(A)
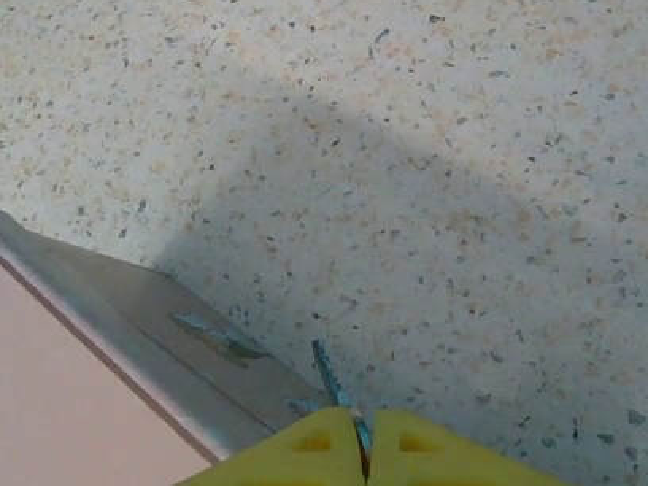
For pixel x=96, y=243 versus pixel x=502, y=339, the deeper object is pixel x=96, y=243.
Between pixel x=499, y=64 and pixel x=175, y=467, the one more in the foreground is pixel x=175, y=467.
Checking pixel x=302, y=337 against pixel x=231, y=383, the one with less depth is pixel x=231, y=383.
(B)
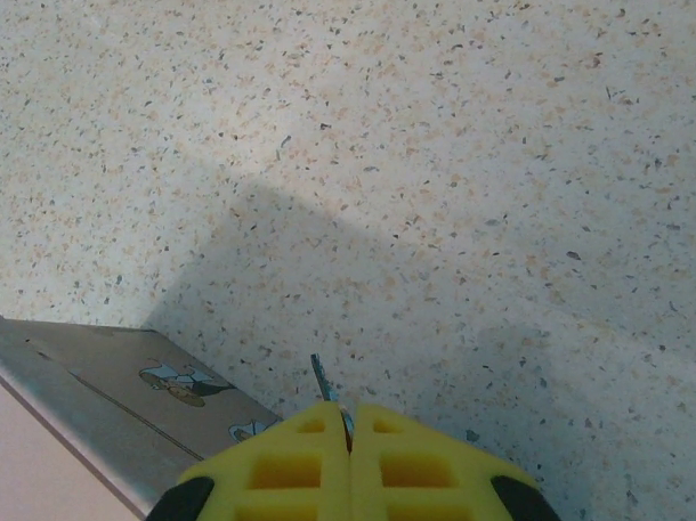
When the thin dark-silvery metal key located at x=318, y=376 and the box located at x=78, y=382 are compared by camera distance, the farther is the thin dark-silvery metal key.
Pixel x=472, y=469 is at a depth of 6.5 centimeters.
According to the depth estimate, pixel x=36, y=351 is 11.7 centimeters from the camera.
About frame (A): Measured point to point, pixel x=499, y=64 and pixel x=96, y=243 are 15.2 centimeters apart.
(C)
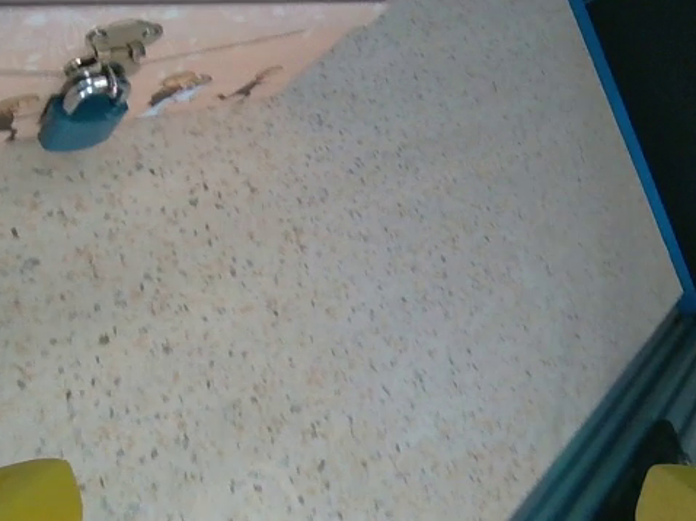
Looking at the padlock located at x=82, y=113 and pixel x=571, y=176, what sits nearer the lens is the padlock located at x=82, y=113.
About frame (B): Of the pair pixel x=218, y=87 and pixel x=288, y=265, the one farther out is pixel x=218, y=87.
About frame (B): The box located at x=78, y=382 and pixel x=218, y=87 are 15.2 centimeters apart.
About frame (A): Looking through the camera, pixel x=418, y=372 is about 17.7 centimeters away.
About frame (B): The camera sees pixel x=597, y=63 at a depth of 16.0 centimeters.
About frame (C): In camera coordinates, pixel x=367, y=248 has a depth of 30.8 centimeters.
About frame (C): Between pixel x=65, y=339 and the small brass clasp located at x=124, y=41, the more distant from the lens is pixel x=65, y=339.
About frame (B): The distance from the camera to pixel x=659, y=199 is 14.5 centimeters.
